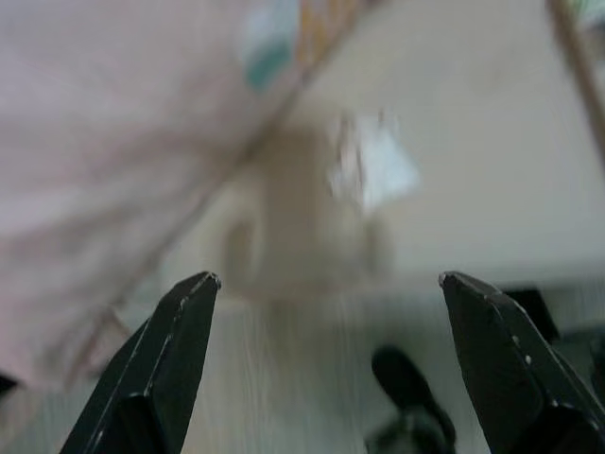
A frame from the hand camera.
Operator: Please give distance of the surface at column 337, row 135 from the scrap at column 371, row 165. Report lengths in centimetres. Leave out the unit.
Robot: 2.8
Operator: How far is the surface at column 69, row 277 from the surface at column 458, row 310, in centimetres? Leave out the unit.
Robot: 16.6
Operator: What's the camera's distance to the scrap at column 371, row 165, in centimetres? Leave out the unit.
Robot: 23.5
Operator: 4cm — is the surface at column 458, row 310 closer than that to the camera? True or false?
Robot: false
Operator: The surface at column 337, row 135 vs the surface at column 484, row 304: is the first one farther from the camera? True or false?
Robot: true
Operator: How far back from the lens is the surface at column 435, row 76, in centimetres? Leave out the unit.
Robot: 23.0
